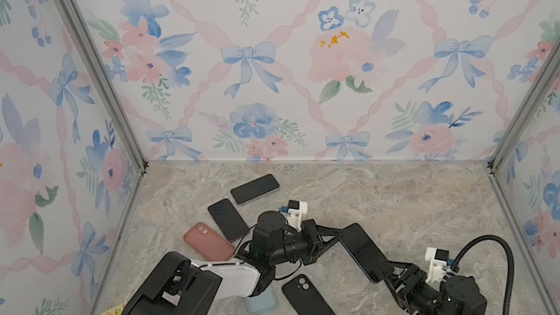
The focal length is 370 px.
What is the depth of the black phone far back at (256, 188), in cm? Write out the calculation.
True size ≈ 14.8 cm
Edges: (234, 197), (277, 180)
Size in pixels = sqrt((277 - 234)^2 + (197 - 180)^2) = 46 px
Distance from the camera = focal length * true size / size in pixels = 370 * 14.8 / 46 = 119.0 cm
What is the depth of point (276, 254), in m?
0.77
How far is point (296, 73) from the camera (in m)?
1.03
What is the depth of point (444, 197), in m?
1.15
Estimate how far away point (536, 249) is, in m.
1.08
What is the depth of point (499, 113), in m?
1.12
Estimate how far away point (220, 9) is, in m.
0.89
